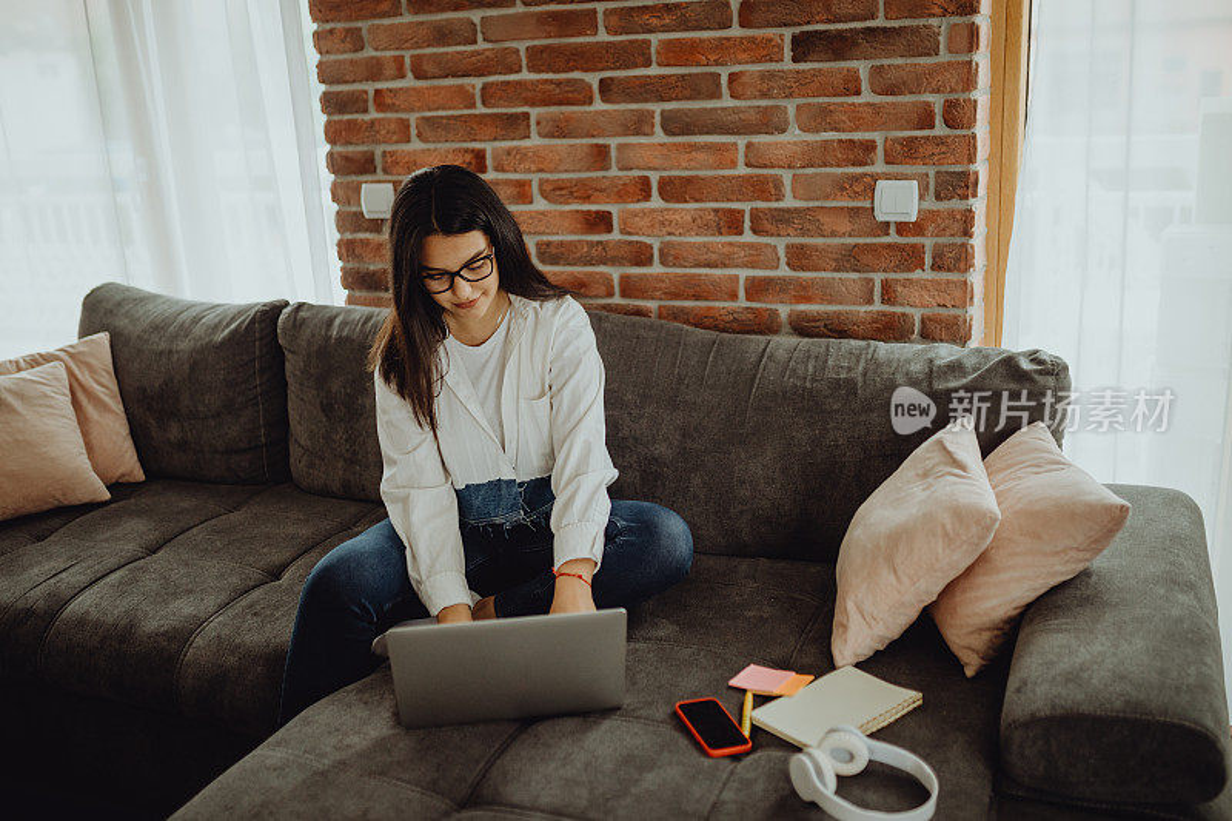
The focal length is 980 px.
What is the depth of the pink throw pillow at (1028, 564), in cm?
144.6
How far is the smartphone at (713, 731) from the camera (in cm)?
135.6
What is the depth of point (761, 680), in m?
1.483
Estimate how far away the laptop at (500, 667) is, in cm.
133.1
